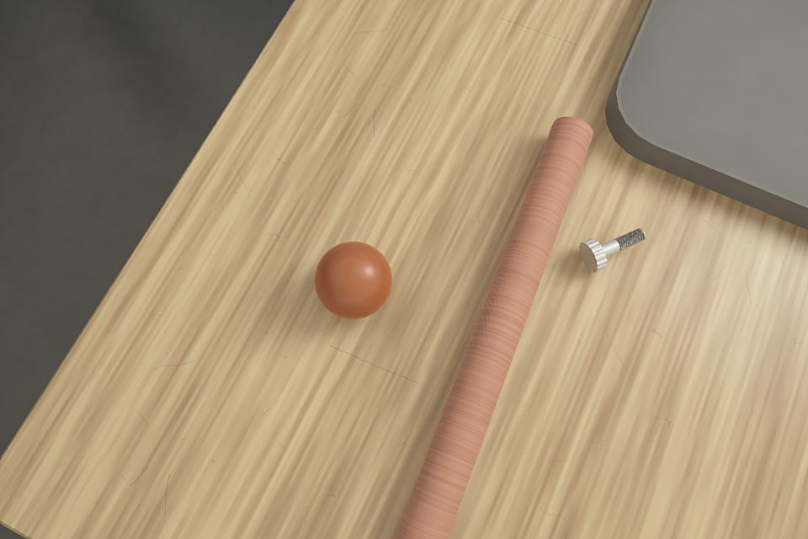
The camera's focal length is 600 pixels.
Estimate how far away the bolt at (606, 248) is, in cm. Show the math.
Actual size ≈ 3.9 cm
Edge pixels: (582, 259), (644, 233)
Size in the image = √((644 − 582)² + (259 − 233)²) = 67 px
Depth = focal length × actual size ÷ size in the image = 600 × 3.9 ÷ 67 = 34.9 cm
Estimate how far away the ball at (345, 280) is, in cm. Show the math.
Actual size ≈ 4.1 cm
Edge pixels: (314, 280), (391, 280)
Size in the image = 391 − 314 = 77 px
Depth = focal length × actual size ÷ size in the image = 600 × 4.1 ÷ 77 = 31.9 cm
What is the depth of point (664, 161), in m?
0.365
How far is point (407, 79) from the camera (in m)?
0.391
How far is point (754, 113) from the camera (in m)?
0.382
